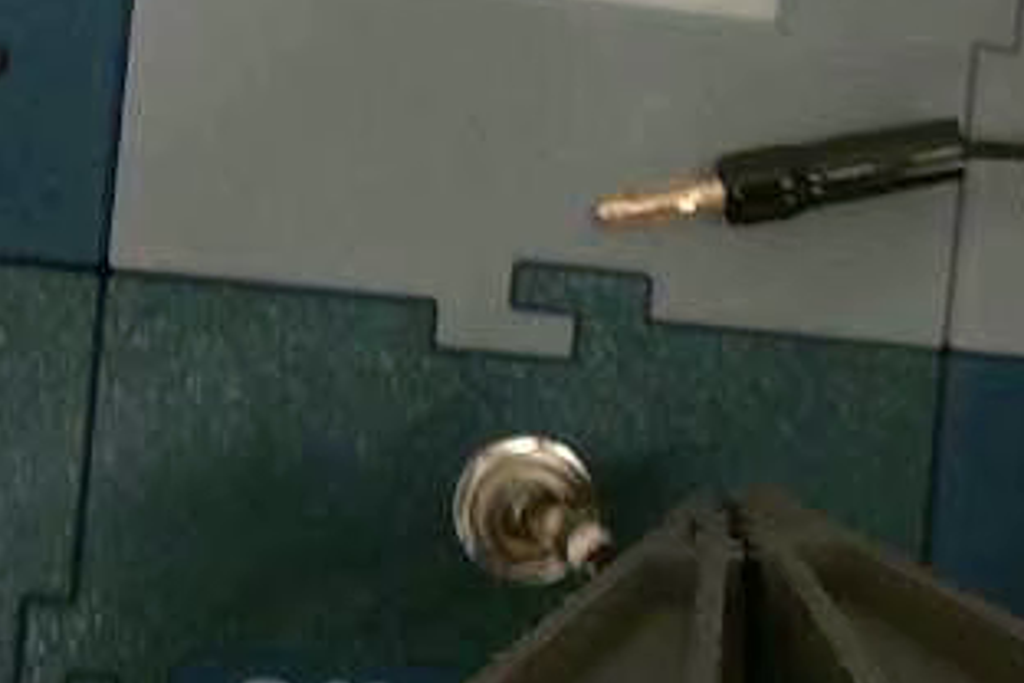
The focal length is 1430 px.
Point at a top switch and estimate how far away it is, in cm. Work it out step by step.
Location: (526, 507)
Opposite edges: (503, 437), (548, 581)
Span in the image = √((548 − 503)² + (581 − 437)²) = 151 px
Real span ≈ 1.9 cm
Depth = focal length × real span / span in the image = 1430 × 1.9 / 151 = 18.0 cm
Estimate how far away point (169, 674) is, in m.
0.167
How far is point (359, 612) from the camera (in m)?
0.171
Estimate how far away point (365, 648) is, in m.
0.172
